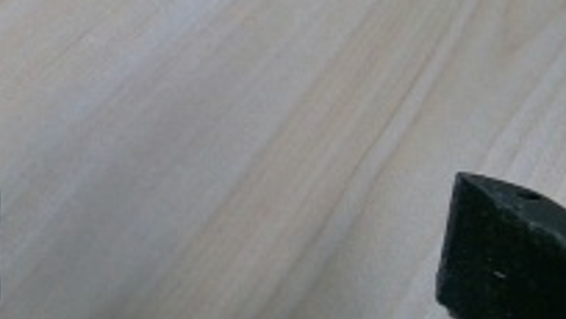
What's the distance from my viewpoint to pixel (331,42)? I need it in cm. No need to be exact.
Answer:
17 cm.
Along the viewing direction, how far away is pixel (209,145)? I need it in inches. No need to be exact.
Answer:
6 in.
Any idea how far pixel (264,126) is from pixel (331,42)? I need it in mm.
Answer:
33 mm.
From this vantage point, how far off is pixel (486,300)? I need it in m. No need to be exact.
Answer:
0.09 m.
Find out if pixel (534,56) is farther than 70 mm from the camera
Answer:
Yes.
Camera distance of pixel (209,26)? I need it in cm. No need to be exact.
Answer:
16 cm.
